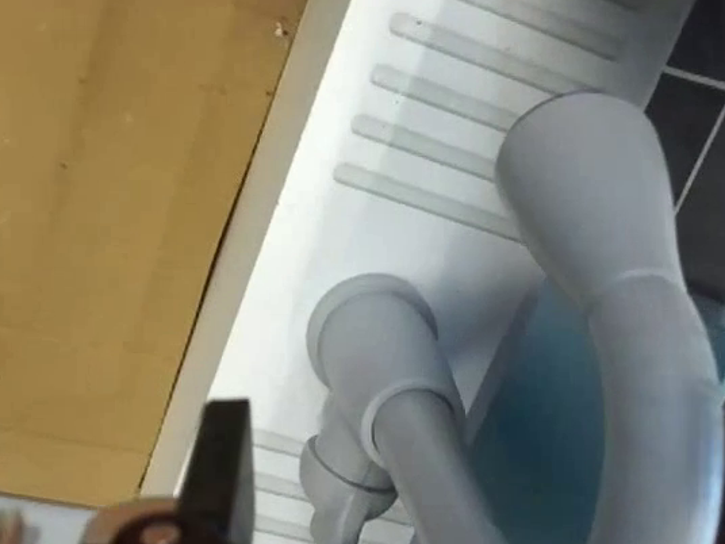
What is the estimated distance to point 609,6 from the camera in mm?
363

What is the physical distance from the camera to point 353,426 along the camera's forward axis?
12.98 inches

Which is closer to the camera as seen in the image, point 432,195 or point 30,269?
point 432,195

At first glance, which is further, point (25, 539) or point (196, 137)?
point (196, 137)

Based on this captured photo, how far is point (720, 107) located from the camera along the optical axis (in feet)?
1.08

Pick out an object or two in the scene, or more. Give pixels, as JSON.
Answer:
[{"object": "nozzle", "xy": [662, 416]}]

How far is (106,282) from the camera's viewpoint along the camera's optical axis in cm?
46.9

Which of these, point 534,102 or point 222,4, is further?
point 222,4

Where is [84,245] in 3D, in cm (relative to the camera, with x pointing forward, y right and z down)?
(45.9, -12.9, -1.2)

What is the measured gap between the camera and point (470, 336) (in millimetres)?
396

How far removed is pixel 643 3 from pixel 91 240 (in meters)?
0.26

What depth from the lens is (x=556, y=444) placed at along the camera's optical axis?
0.994 feet

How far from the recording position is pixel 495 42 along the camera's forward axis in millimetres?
362

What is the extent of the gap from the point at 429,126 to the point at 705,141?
0.317ft

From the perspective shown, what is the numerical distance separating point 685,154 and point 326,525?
177 millimetres

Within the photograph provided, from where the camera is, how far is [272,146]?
0.42 m

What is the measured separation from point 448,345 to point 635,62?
0.419 feet

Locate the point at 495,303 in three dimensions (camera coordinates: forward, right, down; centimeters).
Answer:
(39.3, 5.3, 1.3)
